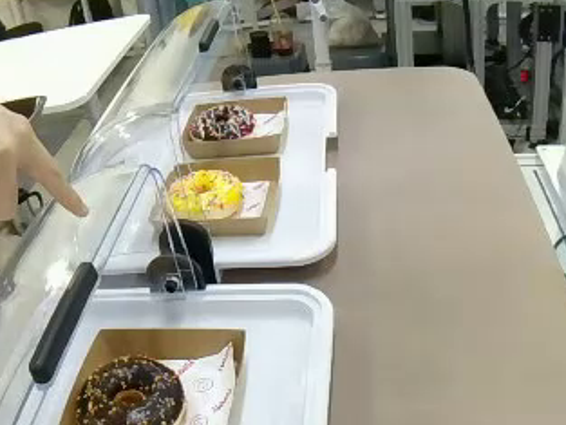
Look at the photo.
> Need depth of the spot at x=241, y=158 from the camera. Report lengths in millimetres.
846 millimetres
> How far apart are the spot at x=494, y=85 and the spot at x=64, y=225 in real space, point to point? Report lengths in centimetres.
273 centimetres
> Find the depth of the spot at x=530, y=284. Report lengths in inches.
25 inches
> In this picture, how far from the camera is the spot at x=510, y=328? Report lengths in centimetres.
59 centimetres
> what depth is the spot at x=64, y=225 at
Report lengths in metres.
0.48 metres
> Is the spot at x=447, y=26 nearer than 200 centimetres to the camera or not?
No
